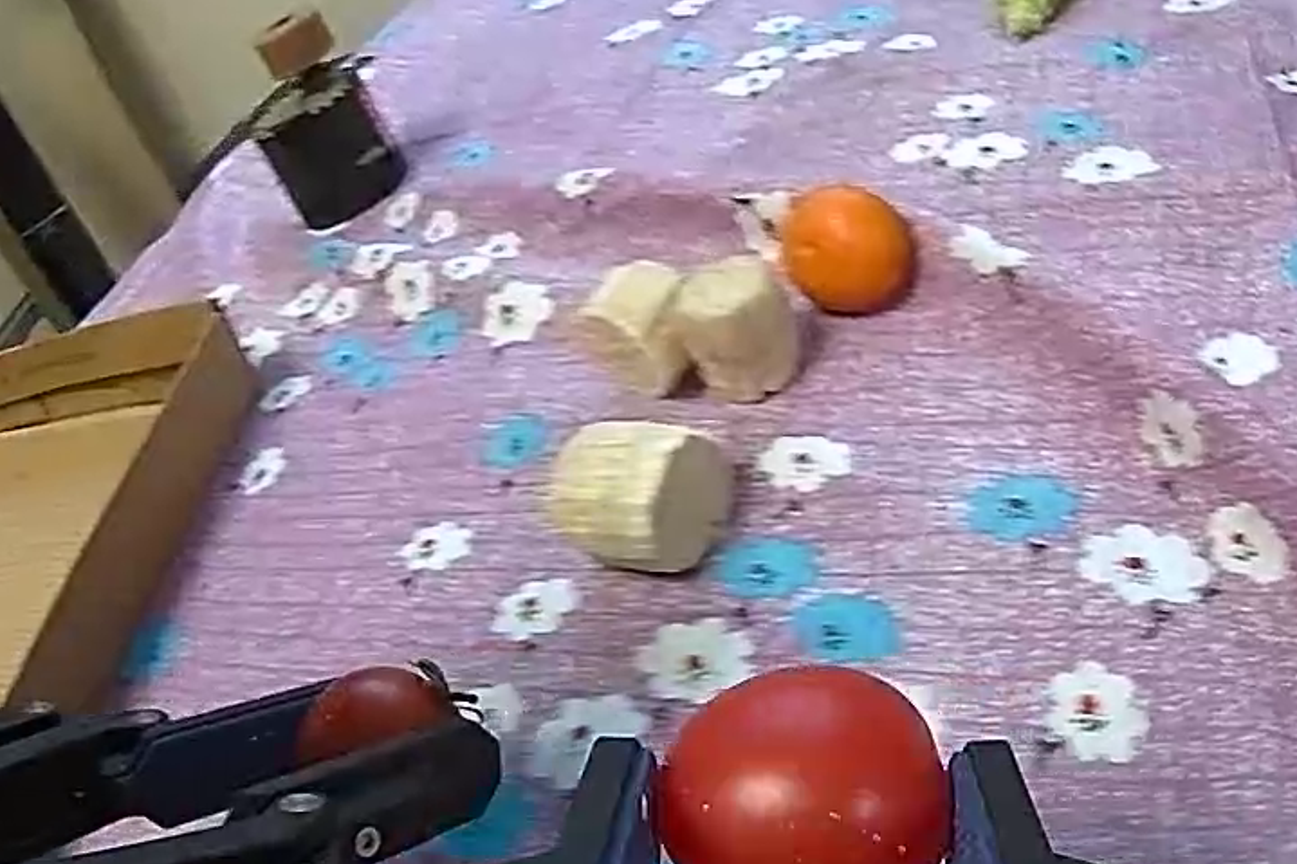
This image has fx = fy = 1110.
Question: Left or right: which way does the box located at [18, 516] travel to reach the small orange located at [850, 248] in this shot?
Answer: right

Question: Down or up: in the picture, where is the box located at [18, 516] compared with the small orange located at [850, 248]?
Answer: down

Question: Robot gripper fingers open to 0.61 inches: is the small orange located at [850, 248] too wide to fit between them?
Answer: yes

